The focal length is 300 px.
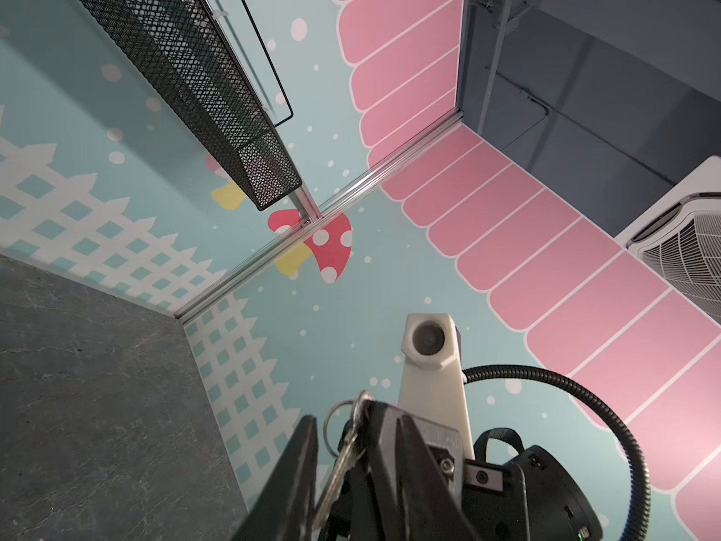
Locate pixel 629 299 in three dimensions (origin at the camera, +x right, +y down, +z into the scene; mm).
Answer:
(551, 55, 633)

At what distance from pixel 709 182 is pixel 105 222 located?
7.957ft

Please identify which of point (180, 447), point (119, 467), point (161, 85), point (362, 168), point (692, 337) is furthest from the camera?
point (362, 168)

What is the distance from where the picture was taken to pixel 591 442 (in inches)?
22.15

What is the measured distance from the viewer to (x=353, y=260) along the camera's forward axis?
30.98 inches

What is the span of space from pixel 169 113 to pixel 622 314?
2.985 feet

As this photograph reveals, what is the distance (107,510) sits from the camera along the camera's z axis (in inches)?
14.28

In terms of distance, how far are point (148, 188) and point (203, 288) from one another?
32.1 centimetres

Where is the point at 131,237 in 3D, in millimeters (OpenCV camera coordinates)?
(-446, -61, 572)

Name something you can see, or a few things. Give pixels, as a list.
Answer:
- key [338,472]

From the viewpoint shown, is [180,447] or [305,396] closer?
[180,447]

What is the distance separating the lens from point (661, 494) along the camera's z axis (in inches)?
20.74

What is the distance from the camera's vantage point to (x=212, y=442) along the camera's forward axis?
0.600m

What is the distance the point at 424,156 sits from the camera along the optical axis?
86.5 cm

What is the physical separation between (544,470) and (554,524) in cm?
2.8

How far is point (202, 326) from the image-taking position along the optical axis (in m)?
0.799

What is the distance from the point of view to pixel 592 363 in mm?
607

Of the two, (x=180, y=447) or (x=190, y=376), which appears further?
(x=190, y=376)
